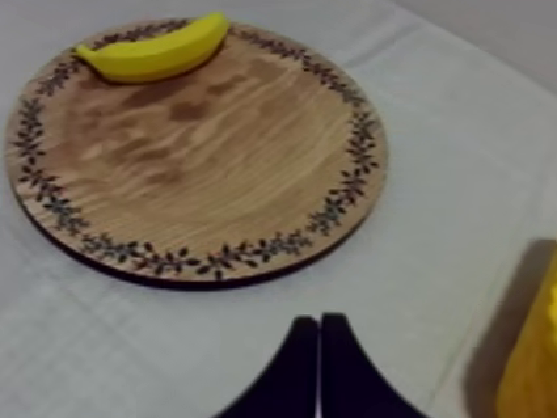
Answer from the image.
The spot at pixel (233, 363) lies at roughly 0.28 meters from the camera.
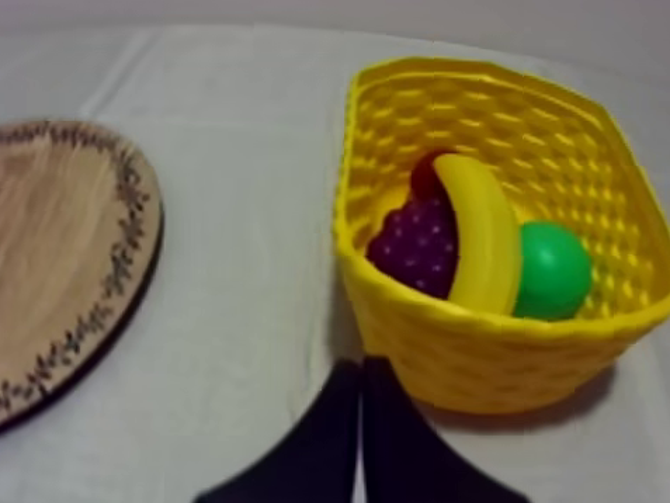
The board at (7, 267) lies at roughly 0.34 meters from the camera.
